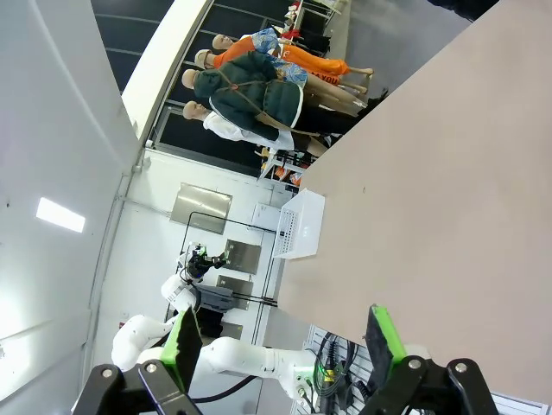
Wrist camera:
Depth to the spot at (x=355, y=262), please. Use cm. 71 cm.
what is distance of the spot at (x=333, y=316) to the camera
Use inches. 29 in.
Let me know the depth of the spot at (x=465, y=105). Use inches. 18 in.
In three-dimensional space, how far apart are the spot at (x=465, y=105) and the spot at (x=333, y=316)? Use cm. 56 cm.
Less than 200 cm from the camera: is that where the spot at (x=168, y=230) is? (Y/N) N.
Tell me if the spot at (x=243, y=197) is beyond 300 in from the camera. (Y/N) N.
